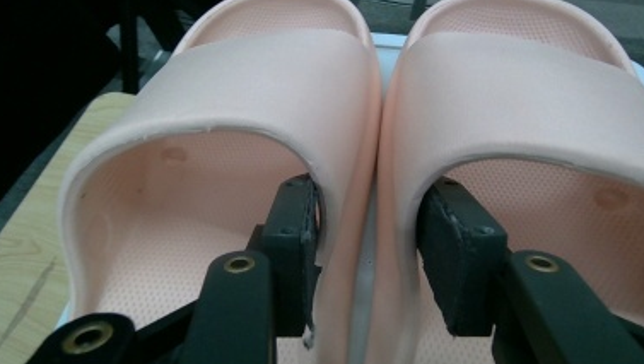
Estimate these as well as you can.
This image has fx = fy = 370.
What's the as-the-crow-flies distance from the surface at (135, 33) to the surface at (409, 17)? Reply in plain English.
1164 millimetres or so.
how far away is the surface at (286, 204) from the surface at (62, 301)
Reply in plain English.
roughly 357 millimetres
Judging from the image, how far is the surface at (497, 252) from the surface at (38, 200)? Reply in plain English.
That's roughly 469 millimetres.
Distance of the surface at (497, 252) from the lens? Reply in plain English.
Looks like 71 millimetres.
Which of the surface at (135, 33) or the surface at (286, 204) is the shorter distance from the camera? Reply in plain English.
The surface at (286, 204) is closer.
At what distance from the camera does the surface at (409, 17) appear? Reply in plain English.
About 1712 millimetres from the camera.
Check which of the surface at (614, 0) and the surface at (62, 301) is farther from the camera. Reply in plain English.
The surface at (614, 0) is further.
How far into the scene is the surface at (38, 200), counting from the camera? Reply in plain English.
Around 401 millimetres.
